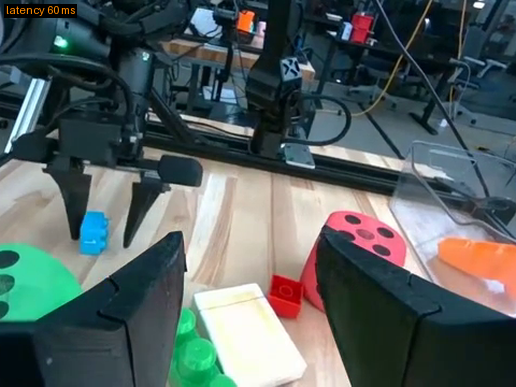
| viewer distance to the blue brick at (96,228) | 33.7 cm |
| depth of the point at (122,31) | 29.8 cm |
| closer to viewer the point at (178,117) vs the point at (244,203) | The point at (244,203) |
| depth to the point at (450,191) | 62.6 cm |
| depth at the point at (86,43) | 28.6 cm |
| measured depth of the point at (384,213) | 56.3 cm |
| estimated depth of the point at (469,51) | 412.9 cm |
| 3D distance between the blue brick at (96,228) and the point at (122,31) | 18.9 cm |
